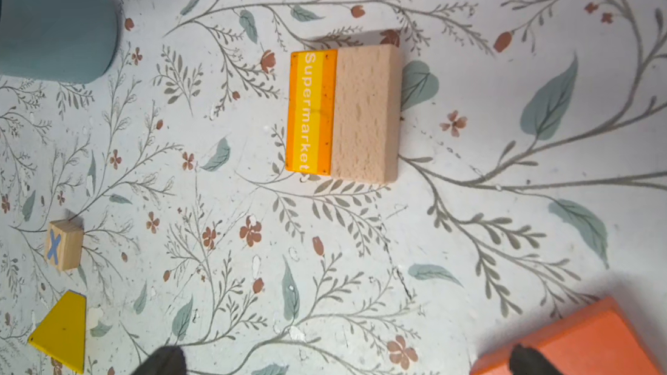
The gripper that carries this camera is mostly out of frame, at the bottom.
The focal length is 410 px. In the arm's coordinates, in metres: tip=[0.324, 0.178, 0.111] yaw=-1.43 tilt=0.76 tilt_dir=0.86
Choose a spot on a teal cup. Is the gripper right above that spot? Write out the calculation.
Teal cup: pixel (38, 19)
Going straight down, the gripper lands at: (462, 279)
Gap right in the picture ≈ -0.253 m
Gap up in the picture ≈ 0.139 m
Picture right, in the arm's axes = (cos(yaw), sin(yaw)) = (cos(-1.43), sin(-1.43)) = (0.140, -0.990)
Picture up, in the arm's axes = (-sin(yaw), cos(yaw)) = (0.990, 0.140)
Move = gap right × picture right + gap up × picture up = -0.253 × (0.140, -0.990) + 0.139 × (0.990, 0.140) = (0.102, 0.270) m
Goal = tip + move = (0.324, 0.178) + (0.102, 0.270) = (0.426, 0.448) m
Distance to move = √(0.102² + 0.270²) = 0.289 m
Lined up (within 0.02 m)? 0.289 ≥ 0.02, so no
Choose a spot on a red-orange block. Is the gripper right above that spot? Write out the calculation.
Red-orange block: pixel (592, 344)
Going straight down, the gripper lands at: (462, 279)
Gap right in the picture ≈ 0.048 m
Gap up in the picture ≈ -0.012 m
Picture right, in the arm's axes = (cos(yaw), sin(yaw)) = (cos(-1.43), sin(-1.43)) = (0.140, -0.990)
Picture up, in the arm's axes = (-sin(yaw), cos(yaw)) = (0.990, 0.140)
Move = gap right × picture right + gap up × picture up = 0.048 × (0.140, -0.990) + (-0.012) × (0.990, 0.140) = (-0.005, -0.049) m
Goal = tip + move = (0.324, 0.178) + (-0.005, -0.049) = (0.319, 0.129) m
Distance to move = √((-0.005)² + (-0.049)²) = 0.049 m
Lined up (within 0.02 m)? 0.049 ≥ 0.02, so no
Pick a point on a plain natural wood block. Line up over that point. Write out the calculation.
Plain natural wood block: pixel (66, 236)
Going straight down, the gripper lands at: (462, 279)
Gap right in the picture ≈ -0.310 m
Gap up in the picture ≈ 0.000 m
Picture right, in the arm's axes = (cos(yaw), sin(yaw)) = (cos(-1.43), sin(-1.43)) = (0.140, -0.990)
Picture up, in the arm's axes = (-sin(yaw), cos(yaw)) = (0.990, 0.140)
Move = gap right × picture right + gap up × picture up = -0.310 × (0.140, -0.990) + 0.000 × (0.990, 0.140) = (-0.043, 0.307) m
Goal = tip + move = (0.324, 0.178) + (-0.043, 0.307) = (0.281, 0.485) m
Distance to move = √((-0.043)² + 0.307²) = 0.310 m
Lined up before the move (within 0.02 m)? 0.310 ≥ 0.02, so no
